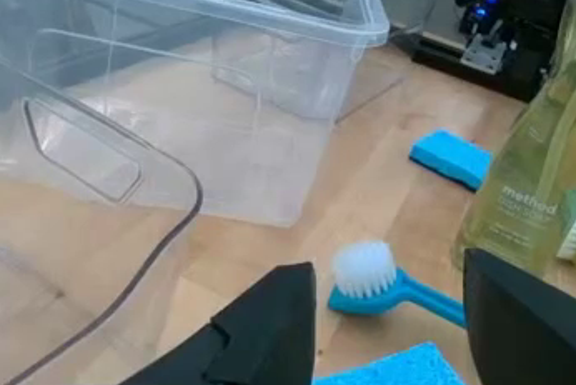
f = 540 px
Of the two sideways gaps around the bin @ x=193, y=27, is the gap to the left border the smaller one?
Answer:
yes
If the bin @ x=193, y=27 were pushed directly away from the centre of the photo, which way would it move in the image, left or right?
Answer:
left
